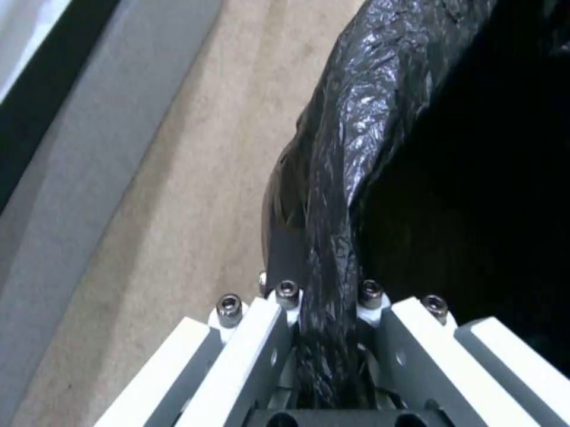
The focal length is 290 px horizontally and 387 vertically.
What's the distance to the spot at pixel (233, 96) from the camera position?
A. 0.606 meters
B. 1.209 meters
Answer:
A
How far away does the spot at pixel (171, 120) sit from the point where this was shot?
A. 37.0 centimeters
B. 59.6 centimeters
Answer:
B
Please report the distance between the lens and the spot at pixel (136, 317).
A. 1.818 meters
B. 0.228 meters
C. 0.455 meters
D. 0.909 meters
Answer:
C
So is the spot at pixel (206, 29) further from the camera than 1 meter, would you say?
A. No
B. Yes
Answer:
A
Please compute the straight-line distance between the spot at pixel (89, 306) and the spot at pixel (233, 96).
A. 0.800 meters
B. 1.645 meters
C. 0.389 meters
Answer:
C
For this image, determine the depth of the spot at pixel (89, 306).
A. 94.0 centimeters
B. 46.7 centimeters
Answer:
B
